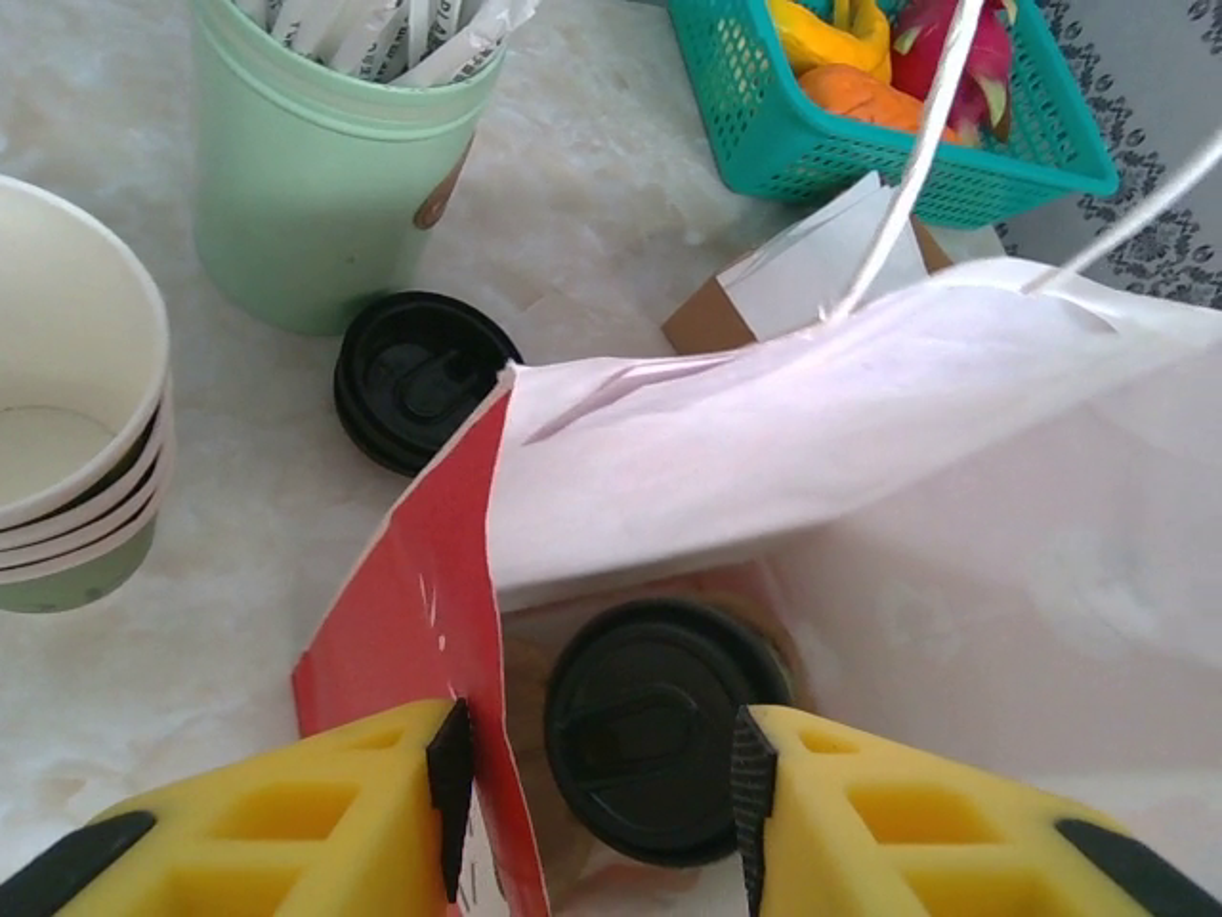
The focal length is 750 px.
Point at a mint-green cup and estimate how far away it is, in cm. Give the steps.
Position in the image: (325, 170)
Edge pixels: (197, 152), (444, 203)
Apparent size = √((444 - 197)² + (203 - 152)²) = 252 px
Physical size ≈ 9.5 cm
Distance from the camera = focal length · physical size / apparent size = 750 · 9.5 / 252 = 28.3 cm
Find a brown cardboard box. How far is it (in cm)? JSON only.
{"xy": [707, 325], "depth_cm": 43.3}
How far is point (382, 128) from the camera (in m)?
0.25
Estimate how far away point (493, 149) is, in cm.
45.5
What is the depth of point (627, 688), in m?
0.26
